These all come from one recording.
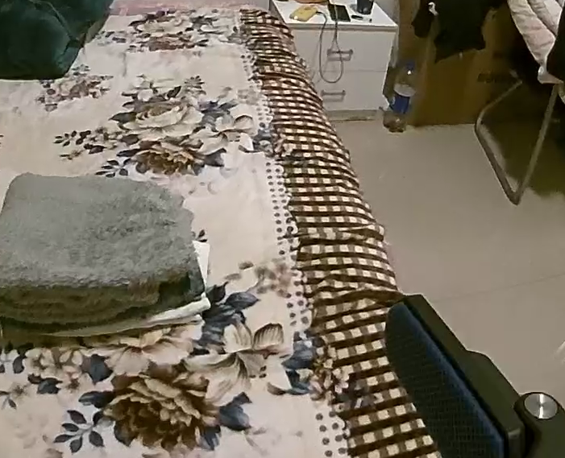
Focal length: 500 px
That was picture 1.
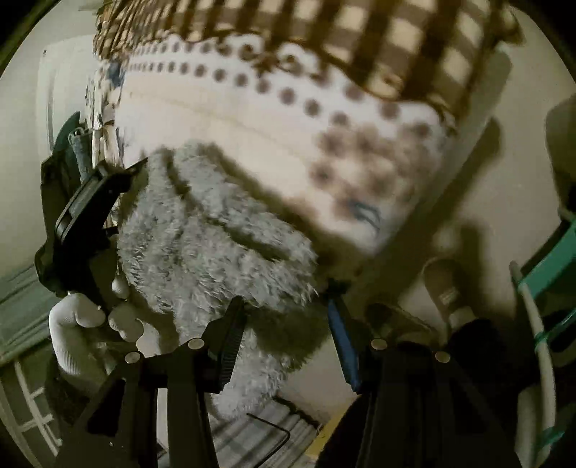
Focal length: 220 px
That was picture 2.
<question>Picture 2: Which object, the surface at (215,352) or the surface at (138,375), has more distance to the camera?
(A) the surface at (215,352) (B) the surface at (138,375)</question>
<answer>A</answer>
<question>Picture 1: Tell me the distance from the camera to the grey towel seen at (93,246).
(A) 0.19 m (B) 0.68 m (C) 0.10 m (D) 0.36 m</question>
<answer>B</answer>
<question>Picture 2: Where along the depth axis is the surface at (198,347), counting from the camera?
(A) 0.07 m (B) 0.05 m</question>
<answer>A</answer>
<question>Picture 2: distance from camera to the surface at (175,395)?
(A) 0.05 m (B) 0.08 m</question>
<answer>A</answer>
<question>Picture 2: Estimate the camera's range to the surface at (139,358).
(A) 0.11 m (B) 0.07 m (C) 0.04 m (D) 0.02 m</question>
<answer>B</answer>
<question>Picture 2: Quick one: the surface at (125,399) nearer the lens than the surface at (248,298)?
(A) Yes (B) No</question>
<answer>A</answer>
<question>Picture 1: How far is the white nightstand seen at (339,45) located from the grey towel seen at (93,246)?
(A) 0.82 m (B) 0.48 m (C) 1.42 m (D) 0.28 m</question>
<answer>C</answer>
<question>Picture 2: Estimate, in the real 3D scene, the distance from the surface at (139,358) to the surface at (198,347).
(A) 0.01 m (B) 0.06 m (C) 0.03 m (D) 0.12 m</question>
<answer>C</answer>
